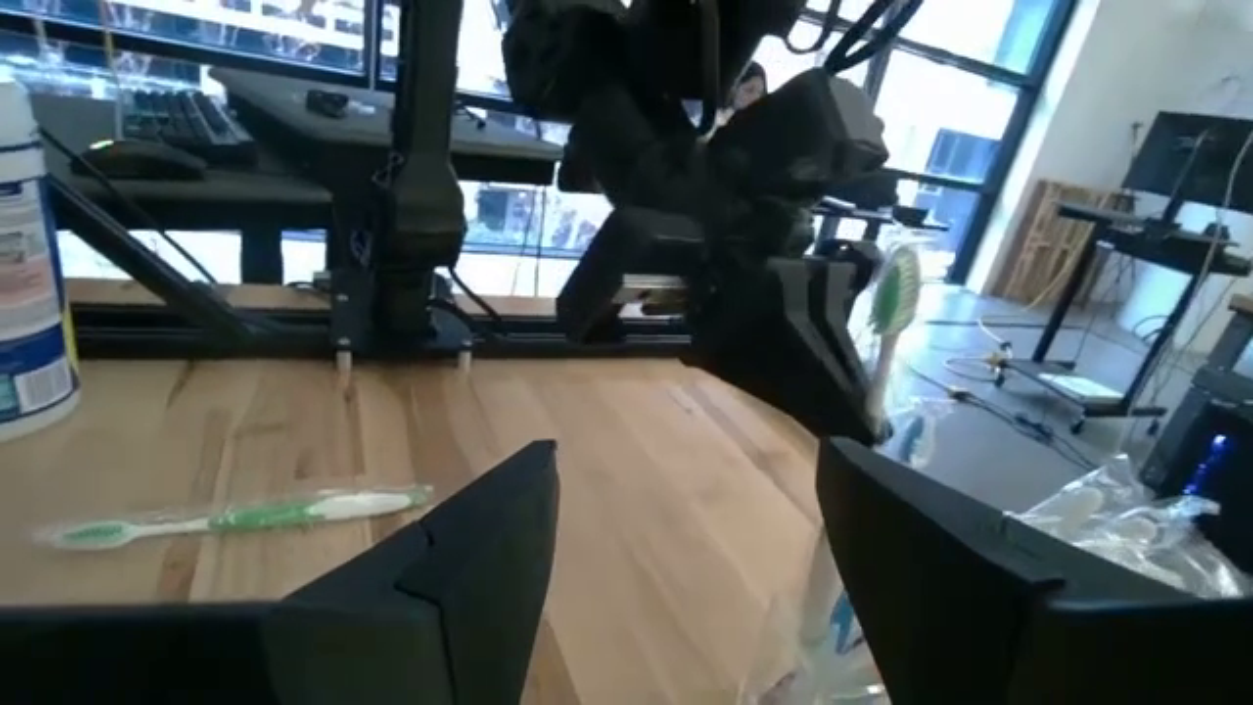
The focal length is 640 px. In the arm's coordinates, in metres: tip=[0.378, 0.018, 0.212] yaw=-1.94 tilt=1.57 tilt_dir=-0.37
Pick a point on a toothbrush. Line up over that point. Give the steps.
Toothbrush: pixel (98, 535)
Where the gripper would land: below the picture
Gap right in the picture ≈ -0.276 m
Gap up in the picture ≈ 0.184 m
Picture right, in the arm's axes = (cos(yaw), sin(yaw)) = (cos(-1.94), sin(-1.94)) = (-0.361, -0.933)
Picture up, in the arm's axes = (-sin(yaw), cos(yaw)) = (0.933, -0.361)
Move = gap right × picture right + gap up × picture up = -0.276 × (-0.361, -0.933) + 0.184 × (0.933, -0.361) = (0.271, 0.191) m
Target = tip + move = (0.378, 0.018) + (0.271, 0.191) = (0.649, 0.209) m
Length of the move = √(0.271² + 0.191²) = 0.332 m
Lined up to begin with (within 0.02 m)? 0.332 ≥ 0.02, so no
